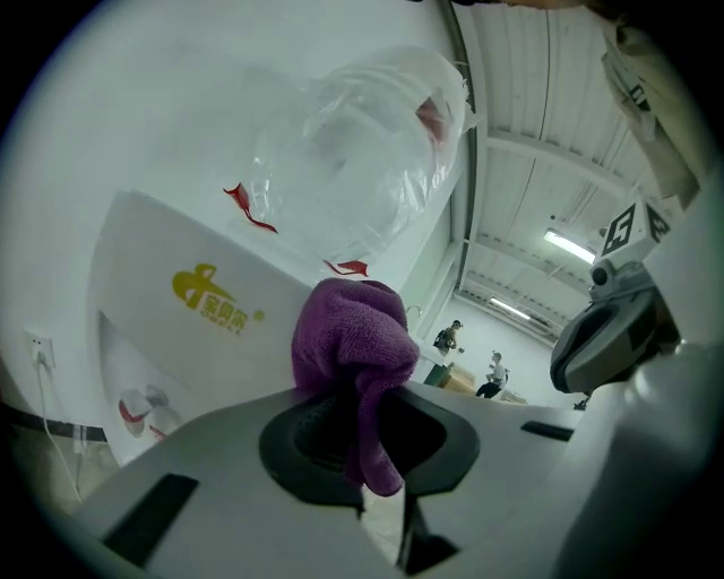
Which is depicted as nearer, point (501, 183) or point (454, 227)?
point (501, 183)

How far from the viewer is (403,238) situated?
101.3cm

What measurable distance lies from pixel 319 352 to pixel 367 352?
0.03 meters

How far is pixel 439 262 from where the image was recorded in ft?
9.69

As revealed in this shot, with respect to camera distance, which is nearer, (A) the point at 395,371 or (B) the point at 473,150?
(A) the point at 395,371

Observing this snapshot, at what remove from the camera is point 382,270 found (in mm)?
989

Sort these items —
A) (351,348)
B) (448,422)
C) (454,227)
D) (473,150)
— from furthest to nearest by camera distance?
(454,227), (473,150), (351,348), (448,422)

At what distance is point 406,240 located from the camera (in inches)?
42.08

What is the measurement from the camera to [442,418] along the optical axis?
0.186ft

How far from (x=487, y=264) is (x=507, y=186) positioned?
2.22m

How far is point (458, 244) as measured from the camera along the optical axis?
2.92 meters

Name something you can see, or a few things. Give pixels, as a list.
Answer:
- bottle (351, 148)
- cloth (353, 338)

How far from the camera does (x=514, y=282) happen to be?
3.25 meters

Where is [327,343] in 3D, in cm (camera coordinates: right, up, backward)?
(-1.7, -2.8, -8.7)

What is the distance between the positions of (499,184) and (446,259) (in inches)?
61.00

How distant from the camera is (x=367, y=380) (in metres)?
0.09

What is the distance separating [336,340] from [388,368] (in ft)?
0.10

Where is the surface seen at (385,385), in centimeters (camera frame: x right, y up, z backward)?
(1.3, -5.2, -8.5)
